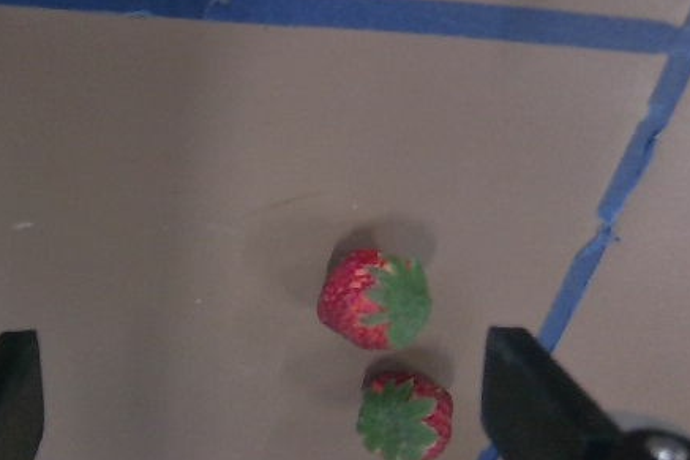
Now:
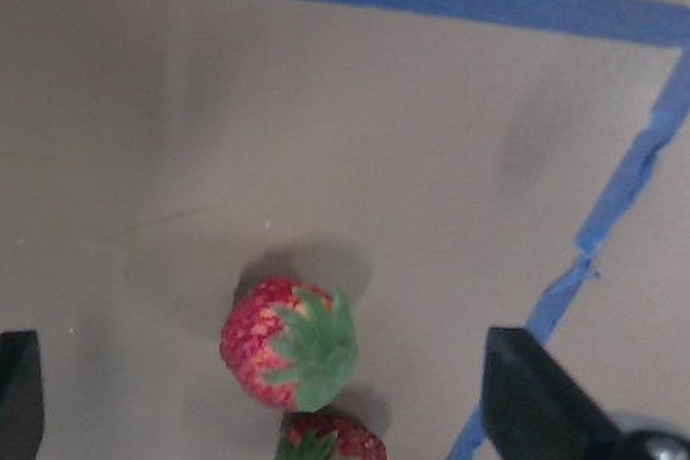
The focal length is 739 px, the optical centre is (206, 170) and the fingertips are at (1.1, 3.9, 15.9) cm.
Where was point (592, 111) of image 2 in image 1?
[602, 106]
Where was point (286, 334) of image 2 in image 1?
[378, 286]
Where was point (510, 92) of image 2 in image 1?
[538, 94]
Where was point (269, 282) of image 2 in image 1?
[357, 252]
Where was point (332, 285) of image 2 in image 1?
[407, 252]
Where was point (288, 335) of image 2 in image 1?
[379, 287]
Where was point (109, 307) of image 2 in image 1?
[229, 280]
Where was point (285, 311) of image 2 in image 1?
[375, 269]
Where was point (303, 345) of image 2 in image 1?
[392, 293]
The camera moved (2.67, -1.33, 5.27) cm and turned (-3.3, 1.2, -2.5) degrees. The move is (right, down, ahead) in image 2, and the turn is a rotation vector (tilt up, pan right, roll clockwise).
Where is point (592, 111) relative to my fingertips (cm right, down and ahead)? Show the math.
Match in image 1: (602, 106)
Lens distortion: small
Without the rotation = (602, 106) rotated by (3.3, -1.2, 2.5) degrees = (588, 81)
Disparity in y = 81 - 111 = -30 px
Pixels from centre = 81 - 170 = -89 px
Depth = (focal length * move down - pixels from centre * move ahead) / disparity = (739 * (-1.33) - (-89) * 5.27) / (-30) = (-982.87 - (-469.03)) / (-30) = -513.84 / (-30) = 17.1 cm
Right of the camera = (x - centre x) * depth / focal length = (592 - 206) * 17.1 / 739 = 8.9 cm
Down from the camera = (y - centre y) * depth / focal length = (111 - 170) * 17.1 / 739 = -1.4 cm
From the fingertips = (right, down, depth) - fingertips = (8.9, -1.4, 17.1) - (1.1, 3.9, 15.9) = (7.8, -5.3, 1.2) cm
Is that point where the fingertips would close? no
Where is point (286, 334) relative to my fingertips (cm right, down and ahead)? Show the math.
Match in image 1: (378, 286)
Lens distortion: small
Without the rotation = (378, 286) rotated by (3.3, -1.2, 2.5) degrees = (356, 249)
Disparity in y = 249 - 334 = -85 px
Pixels from centre = 249 - 170 = 79 px
Depth = (focal length * move down - pixels from centre * move ahead) / disparity = (739 * (-1.33) - 79 * 5.27) / (-85) = (-982.87 - 416.33) / (-85) = -1399.2 / (-85) = 16.5 cm
Right of the camera = (x - centre x) * depth / focal length = (286 - 206) * 16.5 / 739 = 1.8 cm
Down from the camera = (y - centre y) * depth / focal length = (334 - 170) * 16.5 / 739 = 3.7 cm
From the fingertips = (right, down, depth) - fingertips = (1.8, 3.7, 16.5) - (1.1, 3.9, 15.9) = (0.7, -0.2, 0.6) cm
Is that point where the fingertips would close? maybe
